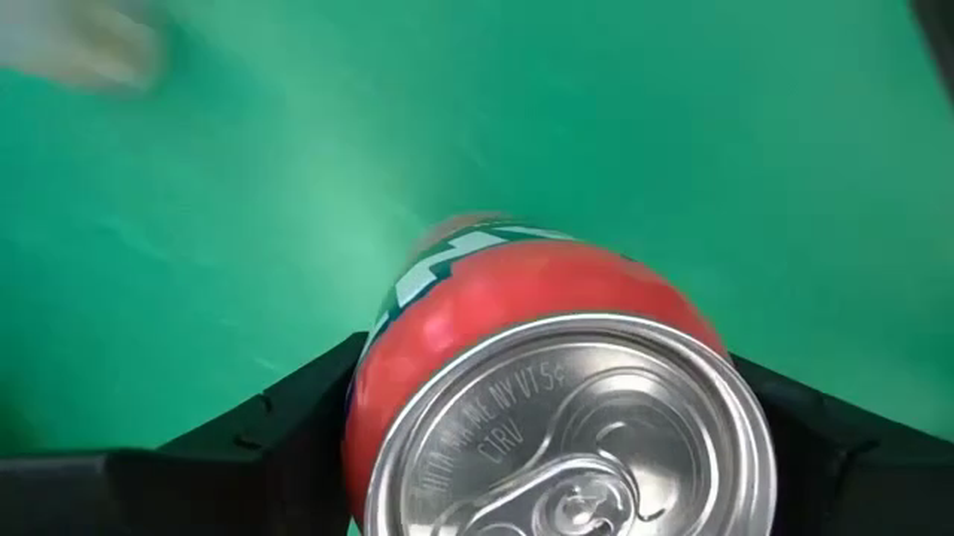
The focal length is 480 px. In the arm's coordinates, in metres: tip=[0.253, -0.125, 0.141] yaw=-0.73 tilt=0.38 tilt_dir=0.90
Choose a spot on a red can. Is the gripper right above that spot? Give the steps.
Red can: pixel (544, 393)
Going straight down, the gripper lands at: (525, 356)
Error right in the picture ≈ -0.001 m
Error up in the picture ≈ 0.002 m
Picture right, in the arm's axes = (cos(yaw), sin(yaw)) = (cos(-0.73), sin(-0.73)) = (0.745, -0.667)
Picture up, in the arm's axes = (-sin(yaw), cos(yaw)) = (0.667, 0.745)
Move = error right * picture right + error up * picture up = -0.001 * (0.745, -0.667) + 0.002 * (0.667, 0.745) = (0.001, 0.002) m
New position = tip + move = (0.253, -0.125) + (0.001, 0.002) = (0.254, -0.123) m
Length of the move = sqrt(0.001^2 + 0.002^2) = 0.002 m
Lined up (within 0.02 m)? 0.002 < 0.02, so yes
